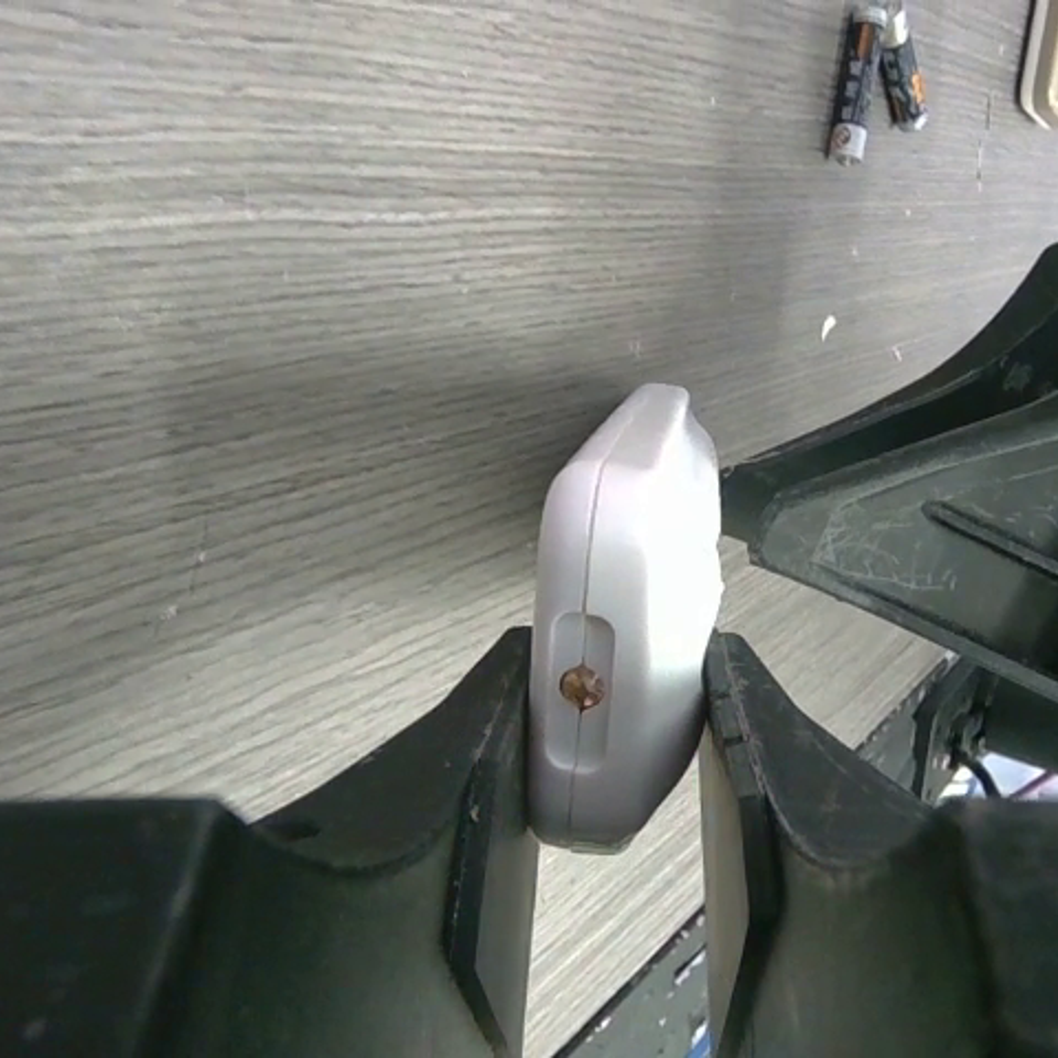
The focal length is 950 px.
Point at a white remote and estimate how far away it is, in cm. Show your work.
Position in the image: (627, 600)
Edges: (536, 612), (712, 623)
Size in pixels = sqrt((712 - 536)^2 + (623 - 612)^2) = 176 px
Physical size ≈ 2.1 cm
Depth = focal length * physical size / size in pixels = 950 * 2.1 / 176 = 11.3 cm
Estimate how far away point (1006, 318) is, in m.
0.234
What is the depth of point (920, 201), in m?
0.347
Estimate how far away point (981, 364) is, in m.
0.223
